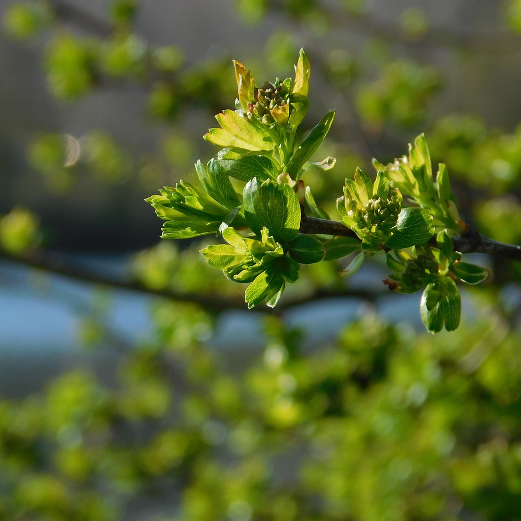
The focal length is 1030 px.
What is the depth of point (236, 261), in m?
0.213
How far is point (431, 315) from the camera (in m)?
0.214
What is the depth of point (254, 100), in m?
0.210
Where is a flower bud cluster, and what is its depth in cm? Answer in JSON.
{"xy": [371, 208], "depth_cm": 21.1}
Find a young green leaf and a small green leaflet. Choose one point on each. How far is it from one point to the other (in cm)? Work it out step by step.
Young green leaf: at (238, 134), depth ≈ 21.2 cm
Small green leaflet: at (309, 145), depth ≈ 21.1 cm
Difference across the image ≈ 1.5 cm
Depth difference = 21.2 - 21.1 = 0.1 cm
Distance = √(difference across the image² + depth difference²) = √(1.5² + 0.1²) = 1.5 cm
